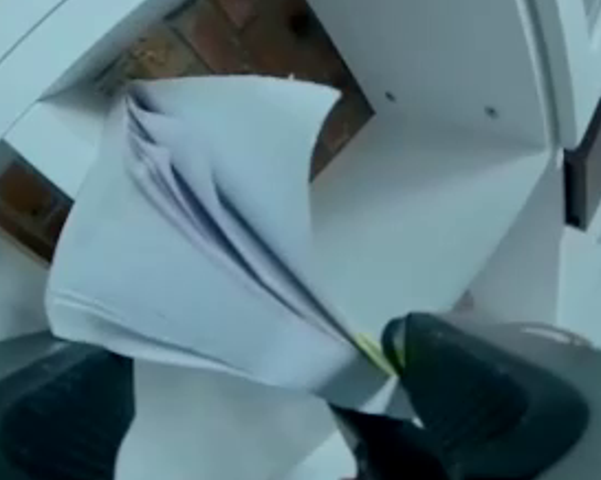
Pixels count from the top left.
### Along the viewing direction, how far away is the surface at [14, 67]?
Around 64mm.

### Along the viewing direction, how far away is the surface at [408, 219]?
Around 308mm.

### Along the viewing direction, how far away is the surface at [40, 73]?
Around 69mm.

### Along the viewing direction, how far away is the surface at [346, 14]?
Around 284mm.

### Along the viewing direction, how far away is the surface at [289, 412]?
Around 264mm.

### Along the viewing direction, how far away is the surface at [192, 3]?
Around 311mm.

